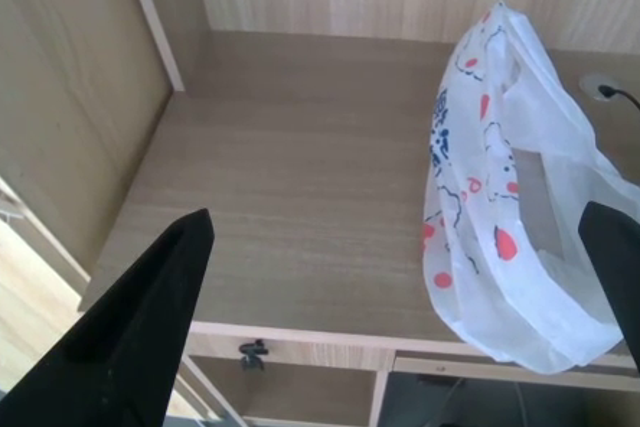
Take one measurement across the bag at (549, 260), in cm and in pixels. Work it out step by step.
True size ≈ 27.4 cm
Opposite edges: (436, 101), (611, 347)
Apparent size = √((611 - 436)² + (347 - 101)²) = 302 px
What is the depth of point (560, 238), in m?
0.494
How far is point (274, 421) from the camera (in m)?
0.964
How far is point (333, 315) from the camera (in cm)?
44.6
